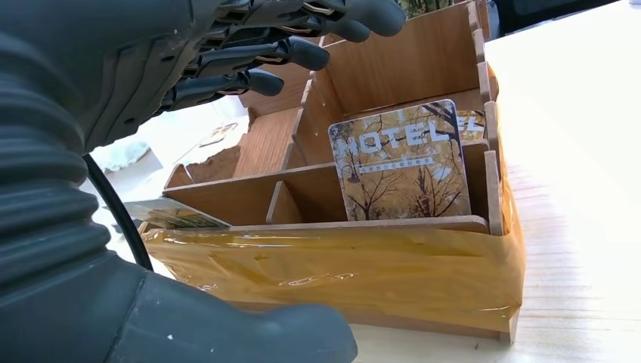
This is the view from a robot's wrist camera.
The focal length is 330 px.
**What's the range from the camera to the surface at column 361, row 110? Roughly is fine.**
22cm.

**How far apart, point to point, are the surface at column 164, row 123 and the surface at column 361, row 110? Roughly is fine.**
48cm.

**What's the depth of the surface at column 164, row 123 in this frame? Roughly is fine.**
58cm.

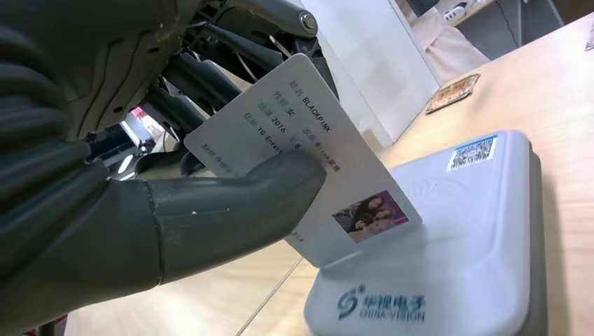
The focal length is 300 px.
**What's the range from the camera to the surface at column 443, row 52? Roughly is fine.**
78cm.

**How far apart, point to point, are the surface at column 455, row 70 and the surface at column 443, row 52? Roughly is fine.**
6cm.

**What's the depth of the surface at column 455, row 70 in this frame? Roughly is fine.**
76cm.

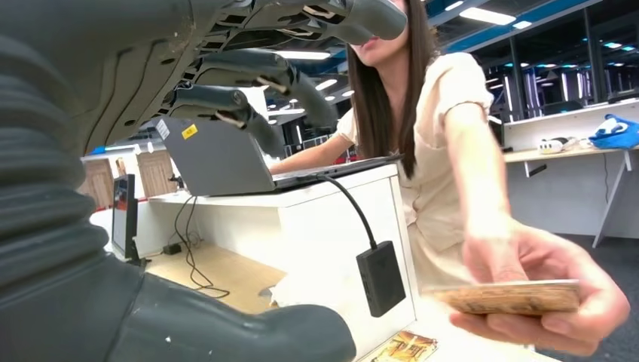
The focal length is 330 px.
**What's the range from the camera to the white counter at column 316, row 227? Roughly is fine.**
40cm.

**How far apart, point to point, are the white counter at column 316, row 227 and the surface at column 313, row 250? Roughly is fine.**
3cm.

**What's the depth of the surface at column 371, row 277 in this frame? Roughly is fine.**
34cm.

